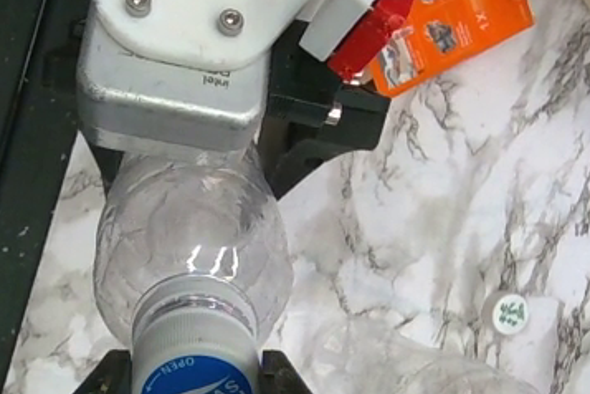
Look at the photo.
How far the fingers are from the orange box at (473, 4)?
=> 34.8 centimeters
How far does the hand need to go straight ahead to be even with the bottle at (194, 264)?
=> 3.2 centimeters
